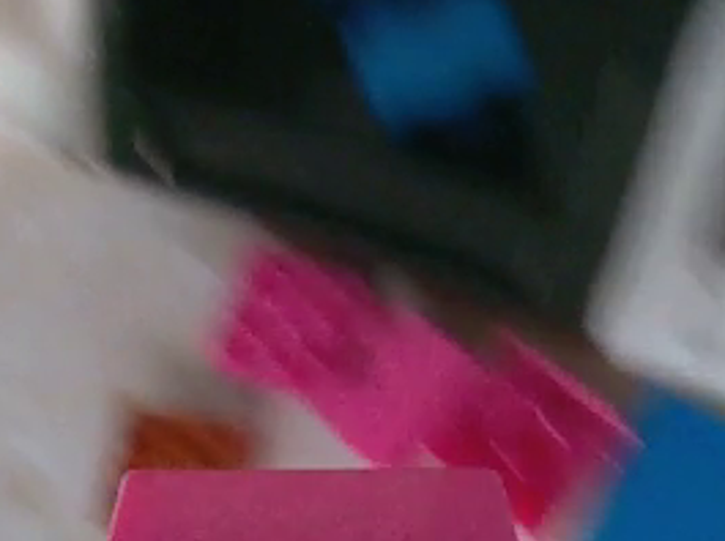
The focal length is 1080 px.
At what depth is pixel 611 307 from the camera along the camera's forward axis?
0.216m

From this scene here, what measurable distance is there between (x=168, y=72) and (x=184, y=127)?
0.016 metres

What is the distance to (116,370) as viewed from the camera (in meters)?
0.275

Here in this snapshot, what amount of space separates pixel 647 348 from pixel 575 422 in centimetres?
2.4

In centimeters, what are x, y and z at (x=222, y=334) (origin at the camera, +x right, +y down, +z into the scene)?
(-3.3, 1.5, 24.8)

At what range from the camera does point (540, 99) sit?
263 mm

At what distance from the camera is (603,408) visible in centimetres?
22.8

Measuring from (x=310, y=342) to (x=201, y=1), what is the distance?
0.274ft

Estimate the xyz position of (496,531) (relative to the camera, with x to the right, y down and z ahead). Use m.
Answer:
(0.010, 0.020, 0.083)

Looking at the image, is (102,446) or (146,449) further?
(102,446)

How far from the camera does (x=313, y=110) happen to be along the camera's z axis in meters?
0.275

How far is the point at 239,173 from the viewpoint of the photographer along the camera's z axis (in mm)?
240

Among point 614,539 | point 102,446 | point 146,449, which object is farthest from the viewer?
point 102,446

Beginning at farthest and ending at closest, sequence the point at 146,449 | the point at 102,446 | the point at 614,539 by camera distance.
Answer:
1. the point at 102,446
2. the point at 146,449
3. the point at 614,539

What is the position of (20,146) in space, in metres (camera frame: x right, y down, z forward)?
(-0.095, -0.035, 0.295)

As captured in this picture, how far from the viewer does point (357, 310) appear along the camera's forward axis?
9.65 inches

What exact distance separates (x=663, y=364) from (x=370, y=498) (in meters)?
0.144

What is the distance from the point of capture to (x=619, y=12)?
266mm

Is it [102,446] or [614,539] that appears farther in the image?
[102,446]

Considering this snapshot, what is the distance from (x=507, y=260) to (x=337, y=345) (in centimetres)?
4.4

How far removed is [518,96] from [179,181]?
0.078 m

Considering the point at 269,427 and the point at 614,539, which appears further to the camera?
the point at 269,427

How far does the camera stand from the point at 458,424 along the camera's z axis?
23.2 centimetres
